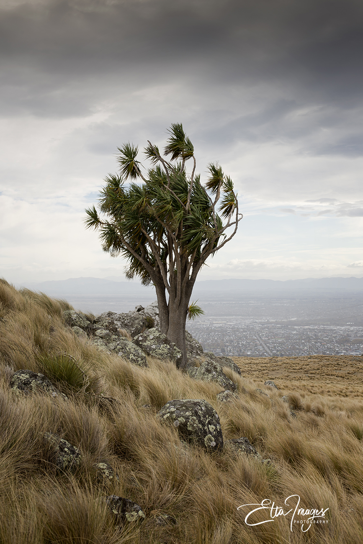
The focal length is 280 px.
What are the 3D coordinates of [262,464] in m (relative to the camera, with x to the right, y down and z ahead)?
(0.85, 2.02, 2.94)

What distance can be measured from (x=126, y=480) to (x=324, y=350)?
64777 millimetres

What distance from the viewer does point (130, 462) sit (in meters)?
2.62

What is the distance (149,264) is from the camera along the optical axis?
476 inches

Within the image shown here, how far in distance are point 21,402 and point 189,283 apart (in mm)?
8711

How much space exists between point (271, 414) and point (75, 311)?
7.53 metres

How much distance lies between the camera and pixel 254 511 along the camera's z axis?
2096 mm

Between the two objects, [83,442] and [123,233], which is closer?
[83,442]

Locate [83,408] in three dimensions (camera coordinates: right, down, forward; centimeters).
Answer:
(-102, 141, 290)

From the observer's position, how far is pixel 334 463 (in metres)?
3.21

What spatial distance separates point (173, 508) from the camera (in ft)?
7.01

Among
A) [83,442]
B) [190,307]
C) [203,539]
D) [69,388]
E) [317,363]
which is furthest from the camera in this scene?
[317,363]

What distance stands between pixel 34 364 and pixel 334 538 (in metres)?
3.77

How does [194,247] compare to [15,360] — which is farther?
[194,247]

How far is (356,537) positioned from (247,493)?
752mm

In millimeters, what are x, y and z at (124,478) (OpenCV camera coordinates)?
(-468, 1689, 2289)

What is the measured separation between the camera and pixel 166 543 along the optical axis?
5.96ft

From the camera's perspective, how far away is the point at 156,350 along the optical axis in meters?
8.88

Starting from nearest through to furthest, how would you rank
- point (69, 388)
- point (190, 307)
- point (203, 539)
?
point (203, 539) → point (69, 388) → point (190, 307)

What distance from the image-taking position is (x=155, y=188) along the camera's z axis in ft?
33.8

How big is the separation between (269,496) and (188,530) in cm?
85

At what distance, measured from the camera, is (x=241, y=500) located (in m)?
2.22

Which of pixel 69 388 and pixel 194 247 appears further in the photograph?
pixel 194 247
